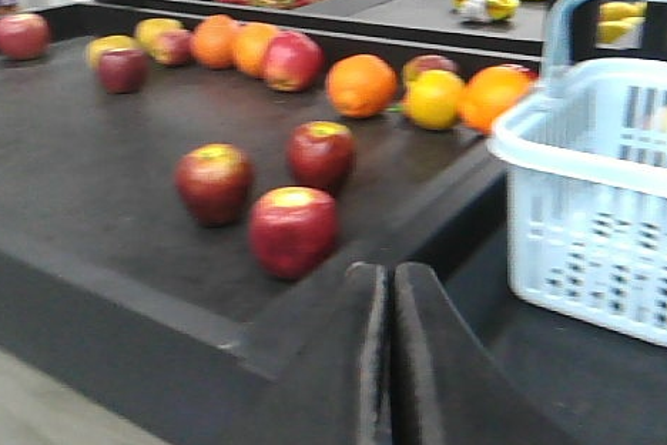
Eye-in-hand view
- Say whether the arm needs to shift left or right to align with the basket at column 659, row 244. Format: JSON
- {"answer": "right"}
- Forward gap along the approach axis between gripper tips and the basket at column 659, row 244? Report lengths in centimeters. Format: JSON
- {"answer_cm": 33.3}
